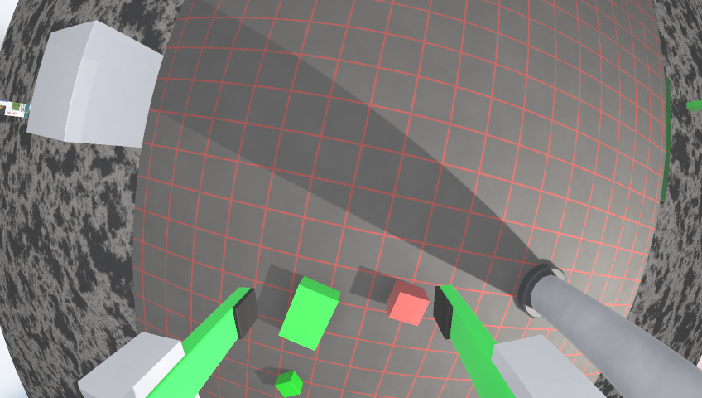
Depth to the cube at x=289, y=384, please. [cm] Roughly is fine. 39 centimeters
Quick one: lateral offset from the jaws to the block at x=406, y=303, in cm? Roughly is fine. right 7 centimeters
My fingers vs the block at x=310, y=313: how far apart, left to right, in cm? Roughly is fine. left 6 centimeters
